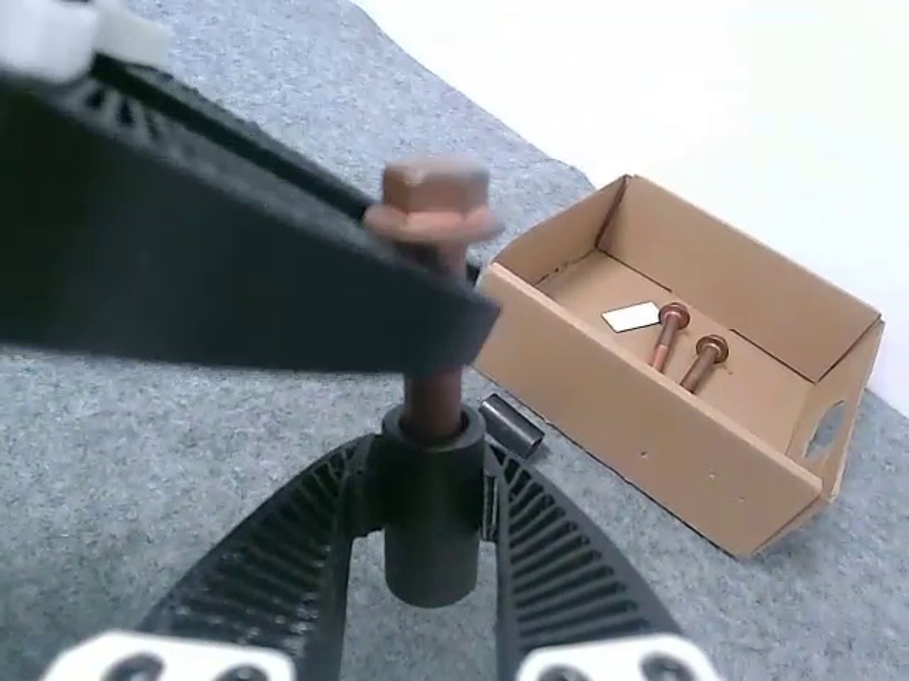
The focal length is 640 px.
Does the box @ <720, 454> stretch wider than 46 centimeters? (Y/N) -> N
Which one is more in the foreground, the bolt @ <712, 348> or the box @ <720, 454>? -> box
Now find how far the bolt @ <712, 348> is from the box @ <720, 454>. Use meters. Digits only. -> 0.135
